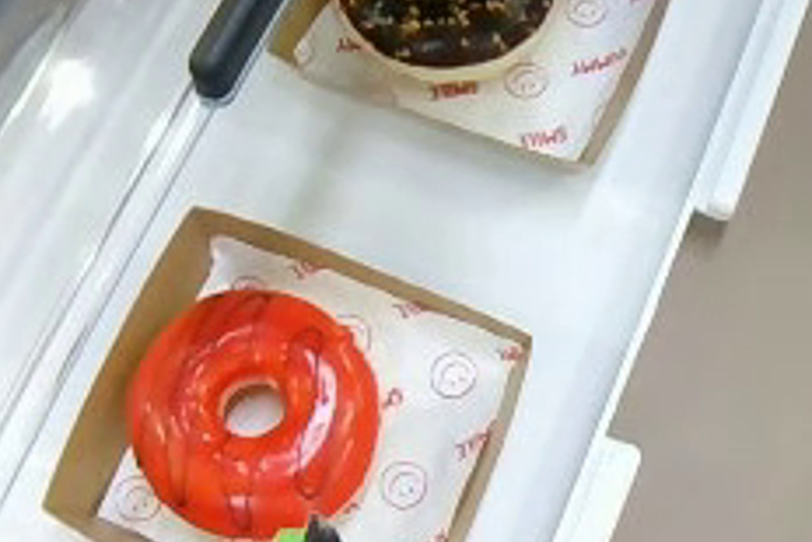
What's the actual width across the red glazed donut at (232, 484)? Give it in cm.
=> Around 8.9 cm across.
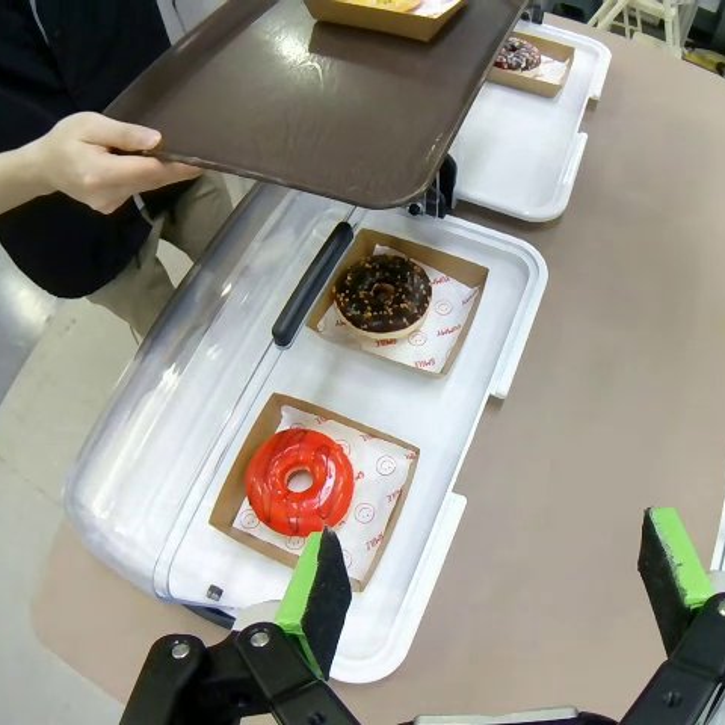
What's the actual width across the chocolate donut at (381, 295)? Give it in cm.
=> Around 9.1 cm across.
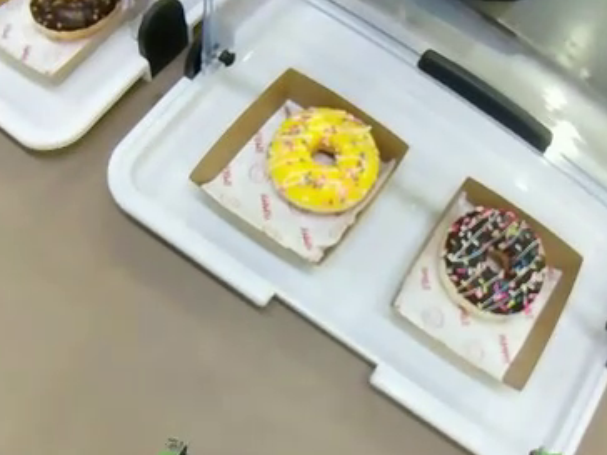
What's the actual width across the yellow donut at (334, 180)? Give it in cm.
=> Around 9.4 cm across.
